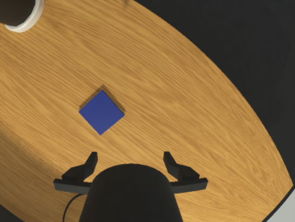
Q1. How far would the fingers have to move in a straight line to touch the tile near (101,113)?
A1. 4.3 in.

